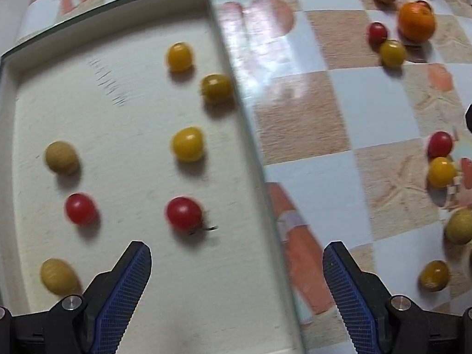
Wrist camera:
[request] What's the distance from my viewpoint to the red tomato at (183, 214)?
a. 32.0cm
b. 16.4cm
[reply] b
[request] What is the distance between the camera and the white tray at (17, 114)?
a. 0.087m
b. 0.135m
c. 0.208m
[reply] c
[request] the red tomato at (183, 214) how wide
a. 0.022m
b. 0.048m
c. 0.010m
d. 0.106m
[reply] a
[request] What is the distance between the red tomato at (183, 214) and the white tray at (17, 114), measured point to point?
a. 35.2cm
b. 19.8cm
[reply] b
